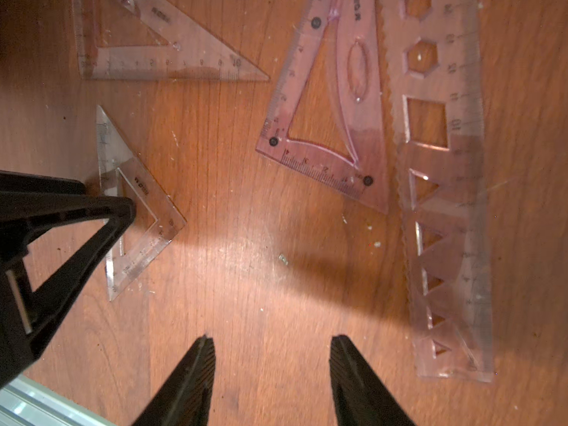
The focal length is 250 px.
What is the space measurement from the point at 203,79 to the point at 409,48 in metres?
0.09

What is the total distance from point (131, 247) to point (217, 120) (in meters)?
0.10

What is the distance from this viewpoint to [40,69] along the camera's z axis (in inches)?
6.01

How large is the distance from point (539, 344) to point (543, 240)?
0.138ft

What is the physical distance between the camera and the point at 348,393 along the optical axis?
0.257 ft

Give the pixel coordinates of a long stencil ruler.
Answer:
(468,221)

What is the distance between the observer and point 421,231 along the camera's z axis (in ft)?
0.37

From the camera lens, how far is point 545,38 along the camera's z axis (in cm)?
9.1

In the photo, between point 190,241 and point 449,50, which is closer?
point 449,50

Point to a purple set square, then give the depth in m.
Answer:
(369,150), 0.112 m

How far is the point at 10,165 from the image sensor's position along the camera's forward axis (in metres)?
0.17

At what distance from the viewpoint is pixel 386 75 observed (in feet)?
0.35

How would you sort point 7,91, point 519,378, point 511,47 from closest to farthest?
point 511,47
point 519,378
point 7,91

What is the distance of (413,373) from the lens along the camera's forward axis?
0.13m

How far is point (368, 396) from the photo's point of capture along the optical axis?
2.64 inches

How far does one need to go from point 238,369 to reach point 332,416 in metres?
0.06

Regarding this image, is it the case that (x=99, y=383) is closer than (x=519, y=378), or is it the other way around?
(x=519, y=378)

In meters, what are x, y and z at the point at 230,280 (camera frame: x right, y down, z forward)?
(-0.030, 0.035, 0.143)

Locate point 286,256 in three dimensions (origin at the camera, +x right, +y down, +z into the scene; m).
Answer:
(0.001, 0.021, 0.132)
